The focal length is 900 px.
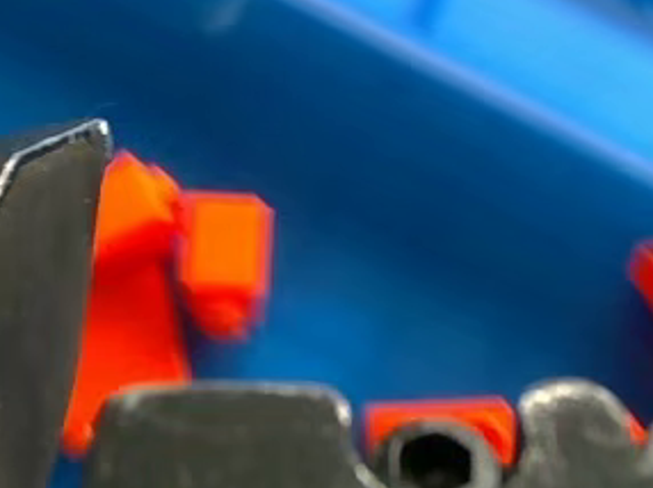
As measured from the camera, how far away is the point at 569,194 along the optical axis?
220mm

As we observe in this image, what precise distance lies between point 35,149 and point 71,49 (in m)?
0.145

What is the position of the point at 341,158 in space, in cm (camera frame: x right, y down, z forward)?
(0.4, -2.1, 21.6)

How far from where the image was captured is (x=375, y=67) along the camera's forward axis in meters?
0.222

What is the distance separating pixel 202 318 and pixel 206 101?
5.6cm

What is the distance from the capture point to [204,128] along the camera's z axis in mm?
214

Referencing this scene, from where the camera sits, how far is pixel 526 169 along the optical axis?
0.721 feet

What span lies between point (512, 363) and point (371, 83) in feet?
0.245

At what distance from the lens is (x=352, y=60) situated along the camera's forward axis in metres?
0.222

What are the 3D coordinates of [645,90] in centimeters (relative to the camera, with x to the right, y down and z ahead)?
(7.2, -3.5, 20.1)

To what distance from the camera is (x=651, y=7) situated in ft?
0.591

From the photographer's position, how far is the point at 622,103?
0.208m

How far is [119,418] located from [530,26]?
0.167 meters

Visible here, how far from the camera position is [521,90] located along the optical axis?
21.9 centimetres

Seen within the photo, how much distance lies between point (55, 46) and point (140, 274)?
0.220ft

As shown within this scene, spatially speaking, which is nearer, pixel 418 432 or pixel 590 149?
pixel 418 432

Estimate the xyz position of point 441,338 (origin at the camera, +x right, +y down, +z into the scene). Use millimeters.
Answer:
(26, 21, 205)

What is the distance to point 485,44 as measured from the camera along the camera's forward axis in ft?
0.693

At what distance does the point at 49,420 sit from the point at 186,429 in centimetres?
2.9

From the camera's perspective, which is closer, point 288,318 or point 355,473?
point 355,473
